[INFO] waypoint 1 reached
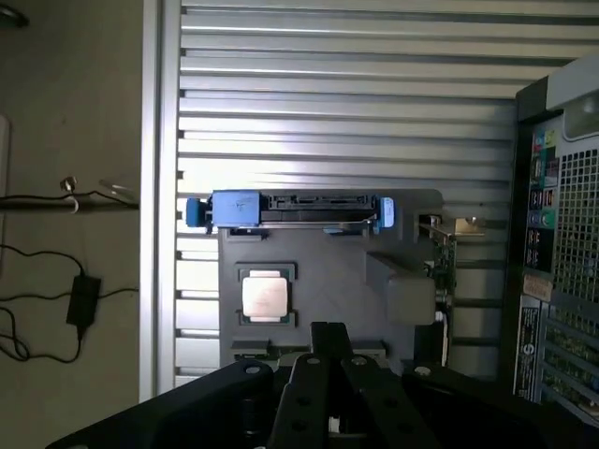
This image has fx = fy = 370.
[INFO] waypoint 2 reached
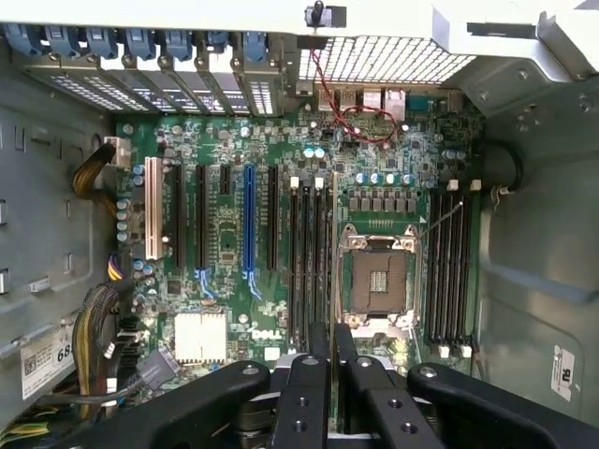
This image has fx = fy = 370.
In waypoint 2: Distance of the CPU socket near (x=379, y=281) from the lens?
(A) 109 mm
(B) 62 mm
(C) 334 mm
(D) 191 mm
(C) 334 mm
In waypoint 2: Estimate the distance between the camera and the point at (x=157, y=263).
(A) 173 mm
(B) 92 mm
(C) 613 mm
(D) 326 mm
(D) 326 mm
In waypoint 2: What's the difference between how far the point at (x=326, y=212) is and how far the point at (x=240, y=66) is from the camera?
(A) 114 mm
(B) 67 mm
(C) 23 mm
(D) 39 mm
(A) 114 mm
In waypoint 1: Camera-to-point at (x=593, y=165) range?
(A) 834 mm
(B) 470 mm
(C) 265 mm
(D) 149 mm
(C) 265 mm
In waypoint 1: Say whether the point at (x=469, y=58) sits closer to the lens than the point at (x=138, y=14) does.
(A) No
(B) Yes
(B) Yes
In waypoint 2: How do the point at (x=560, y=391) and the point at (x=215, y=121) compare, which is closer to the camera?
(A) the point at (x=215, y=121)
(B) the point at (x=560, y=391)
(B) the point at (x=560, y=391)
